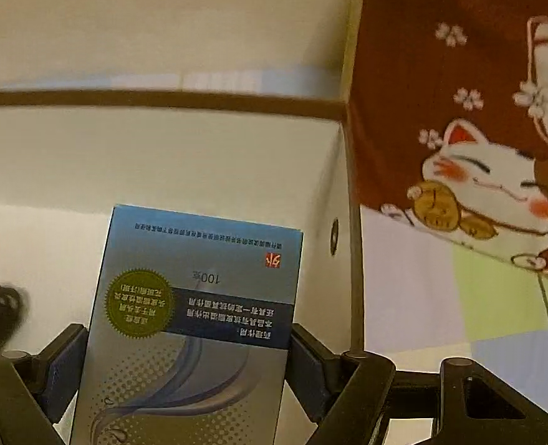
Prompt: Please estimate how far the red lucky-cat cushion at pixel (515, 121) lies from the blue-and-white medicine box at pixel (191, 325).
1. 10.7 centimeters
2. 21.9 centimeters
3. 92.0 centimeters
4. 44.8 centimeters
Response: 2

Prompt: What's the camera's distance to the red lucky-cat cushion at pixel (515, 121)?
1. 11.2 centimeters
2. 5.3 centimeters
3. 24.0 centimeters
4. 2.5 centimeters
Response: 3

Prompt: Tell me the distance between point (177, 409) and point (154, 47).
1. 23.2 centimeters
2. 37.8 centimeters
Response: 2

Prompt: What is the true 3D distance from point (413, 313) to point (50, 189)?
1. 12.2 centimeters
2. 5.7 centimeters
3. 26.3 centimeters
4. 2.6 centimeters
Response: 3

